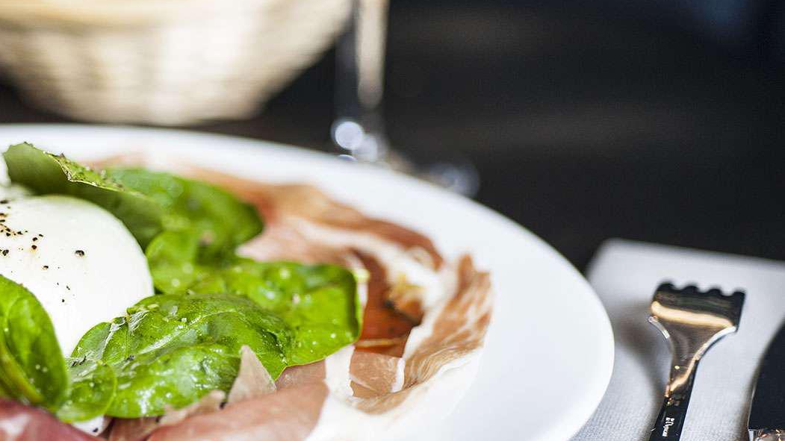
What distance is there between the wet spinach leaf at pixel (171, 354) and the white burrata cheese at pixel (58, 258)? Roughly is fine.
6cm.
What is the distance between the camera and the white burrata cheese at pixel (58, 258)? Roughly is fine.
45cm.
